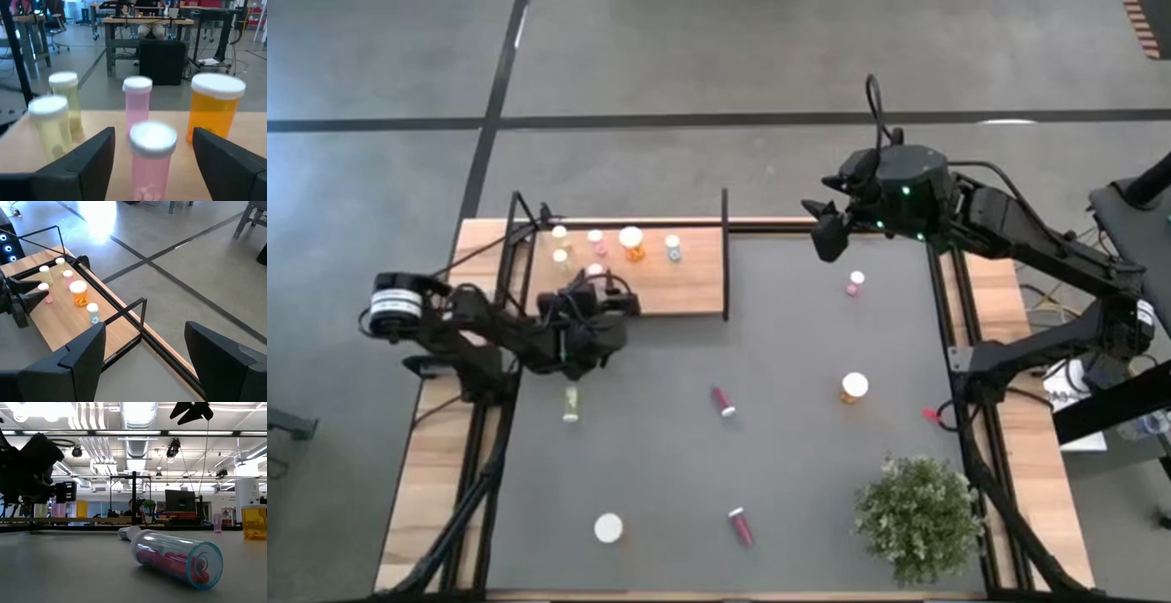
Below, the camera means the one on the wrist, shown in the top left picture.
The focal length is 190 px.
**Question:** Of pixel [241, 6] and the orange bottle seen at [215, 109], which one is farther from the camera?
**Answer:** pixel [241, 6]

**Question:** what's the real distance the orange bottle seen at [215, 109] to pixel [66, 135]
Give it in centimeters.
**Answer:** 12.6 centimeters

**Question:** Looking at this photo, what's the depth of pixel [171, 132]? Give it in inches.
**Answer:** 4.2 inches

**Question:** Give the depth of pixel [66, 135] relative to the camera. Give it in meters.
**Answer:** 0.147 meters

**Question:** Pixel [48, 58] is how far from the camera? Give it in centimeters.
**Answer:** 327.0 centimeters

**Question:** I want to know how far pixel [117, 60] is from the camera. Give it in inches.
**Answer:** 142.1 inches

